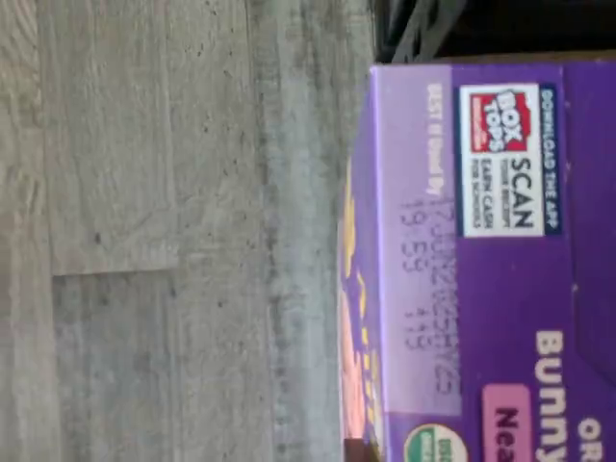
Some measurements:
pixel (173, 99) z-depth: 39.6 cm
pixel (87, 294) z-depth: 39.2 cm
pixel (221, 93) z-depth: 39.7 cm
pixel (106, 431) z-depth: 39.1 cm
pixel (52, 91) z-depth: 39.4 cm
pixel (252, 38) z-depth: 39.8 cm
